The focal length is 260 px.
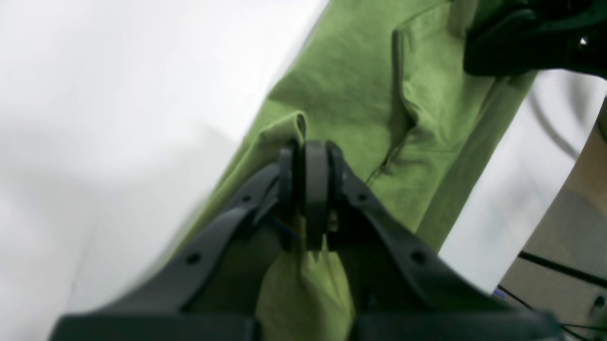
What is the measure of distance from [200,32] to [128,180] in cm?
10.5

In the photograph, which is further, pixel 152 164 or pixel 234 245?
pixel 152 164

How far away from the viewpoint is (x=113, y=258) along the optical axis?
0.165 metres

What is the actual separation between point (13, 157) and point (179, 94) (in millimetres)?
106

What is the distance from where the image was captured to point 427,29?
17.7cm

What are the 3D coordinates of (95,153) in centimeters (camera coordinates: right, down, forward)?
(-13.3, -1.2, 15.9)

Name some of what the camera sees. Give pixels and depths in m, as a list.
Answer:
- T-shirt (360, 90): 0.173 m

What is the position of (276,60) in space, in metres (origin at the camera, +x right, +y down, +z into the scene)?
(-0.021, -0.074, 0.170)

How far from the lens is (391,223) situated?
0.074 metres

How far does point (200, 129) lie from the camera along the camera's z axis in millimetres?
167

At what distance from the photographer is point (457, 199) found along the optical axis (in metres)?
0.199

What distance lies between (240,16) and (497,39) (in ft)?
0.543

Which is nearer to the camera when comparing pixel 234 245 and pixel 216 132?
pixel 234 245

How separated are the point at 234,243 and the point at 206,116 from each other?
0.122m

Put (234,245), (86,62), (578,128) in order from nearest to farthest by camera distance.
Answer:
1. (234,245)
2. (86,62)
3. (578,128)

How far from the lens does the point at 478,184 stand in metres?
0.203

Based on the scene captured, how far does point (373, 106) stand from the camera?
0.177m

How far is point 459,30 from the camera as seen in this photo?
181mm
